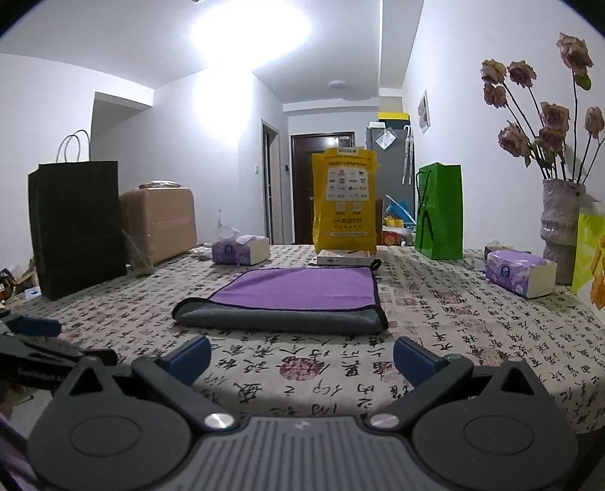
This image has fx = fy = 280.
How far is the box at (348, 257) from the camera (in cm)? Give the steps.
Physical size ≈ 14.1 cm
Endpoints: (317, 257), (374, 258)
Size in pixels = √((374 - 317)² + (258 - 257)²) = 57 px
Depth = focal length · physical size / size in pixels = 280 · 14.1 / 57 = 69.3 cm
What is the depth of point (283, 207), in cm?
479.1
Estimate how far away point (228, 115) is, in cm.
291.7
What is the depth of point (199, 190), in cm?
317.2
